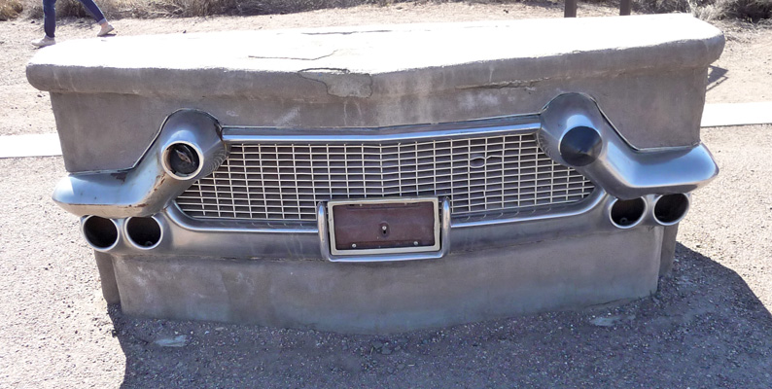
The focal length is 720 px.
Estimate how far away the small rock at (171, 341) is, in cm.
329.9
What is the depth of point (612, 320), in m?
3.347
